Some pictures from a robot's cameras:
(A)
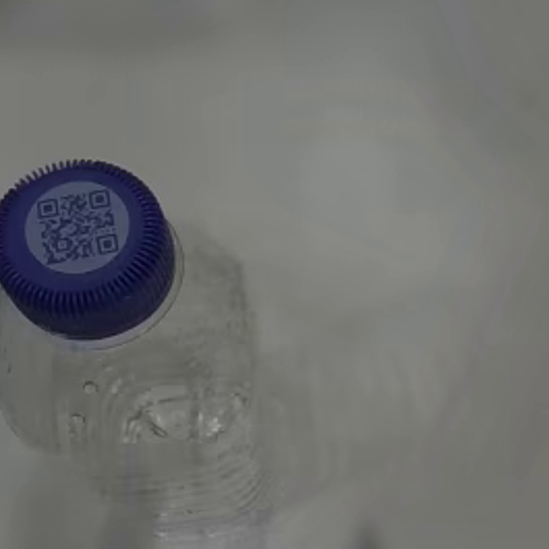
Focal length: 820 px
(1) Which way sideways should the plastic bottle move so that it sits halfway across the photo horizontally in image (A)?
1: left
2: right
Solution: 2
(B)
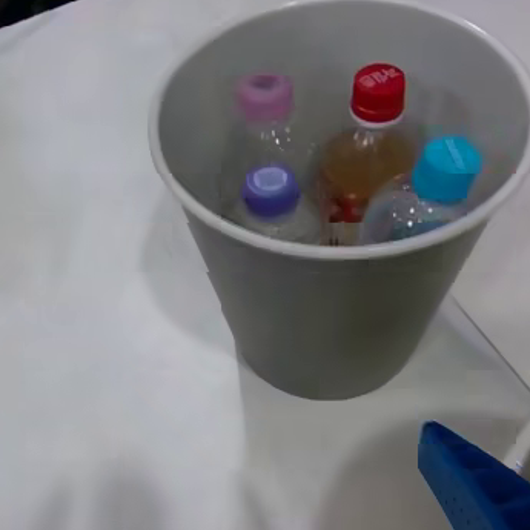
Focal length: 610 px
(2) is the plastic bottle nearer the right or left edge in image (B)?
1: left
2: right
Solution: 2
